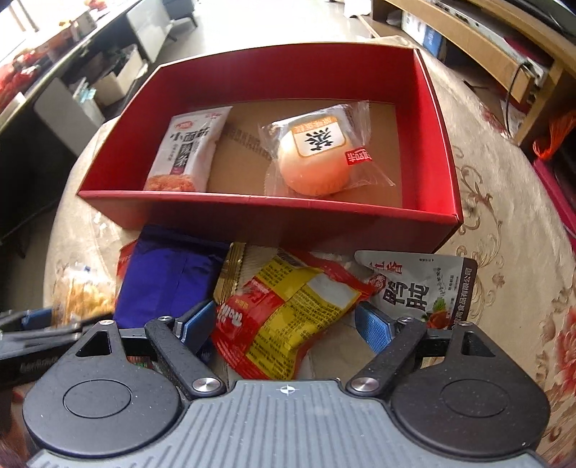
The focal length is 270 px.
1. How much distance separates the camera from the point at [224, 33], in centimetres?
Roughly 103.2 centimetres from the viewpoint.
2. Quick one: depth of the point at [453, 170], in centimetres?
Looks like 12.7 centimetres.
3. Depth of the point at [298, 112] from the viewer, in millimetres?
Its depth is about 251 millimetres.
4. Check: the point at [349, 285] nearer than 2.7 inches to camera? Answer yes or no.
No.
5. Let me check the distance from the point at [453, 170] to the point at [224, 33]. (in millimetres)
I'd say 1434 millimetres.
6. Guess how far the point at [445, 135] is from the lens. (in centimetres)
Somewhere near 13.6 centimetres.
